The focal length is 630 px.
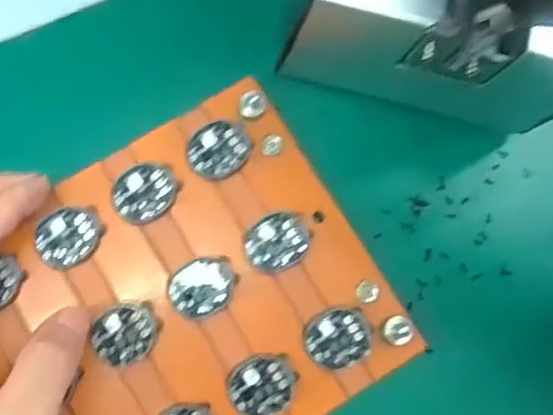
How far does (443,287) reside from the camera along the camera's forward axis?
31.6cm

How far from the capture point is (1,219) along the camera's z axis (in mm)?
234

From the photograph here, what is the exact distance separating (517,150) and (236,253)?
0.506 feet

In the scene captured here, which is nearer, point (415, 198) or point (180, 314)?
point (180, 314)

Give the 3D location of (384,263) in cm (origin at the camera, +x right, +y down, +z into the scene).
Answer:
(5.0, 2.7, 31.3)

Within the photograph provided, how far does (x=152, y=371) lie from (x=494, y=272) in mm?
170

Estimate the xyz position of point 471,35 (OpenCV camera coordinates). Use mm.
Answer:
(74, -67, 263)

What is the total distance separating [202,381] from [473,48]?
176 mm

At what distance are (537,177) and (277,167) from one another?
0.134m

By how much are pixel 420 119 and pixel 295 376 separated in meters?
0.144

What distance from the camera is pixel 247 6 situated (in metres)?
0.326

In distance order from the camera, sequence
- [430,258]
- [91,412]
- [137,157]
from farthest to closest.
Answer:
1. [430,258]
2. [137,157]
3. [91,412]

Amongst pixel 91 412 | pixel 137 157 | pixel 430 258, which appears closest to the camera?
pixel 91 412

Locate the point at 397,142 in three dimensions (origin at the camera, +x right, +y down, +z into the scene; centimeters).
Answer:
(5.8, -3.2, 32.9)

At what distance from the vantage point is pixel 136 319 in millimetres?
265

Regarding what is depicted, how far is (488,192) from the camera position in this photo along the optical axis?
1.084ft

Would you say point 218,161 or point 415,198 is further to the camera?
point 415,198

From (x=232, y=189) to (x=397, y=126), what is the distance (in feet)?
0.310

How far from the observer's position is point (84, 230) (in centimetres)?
26.9

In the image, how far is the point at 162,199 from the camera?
280 millimetres

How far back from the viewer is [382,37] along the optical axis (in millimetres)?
320

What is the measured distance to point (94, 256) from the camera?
27.1 cm
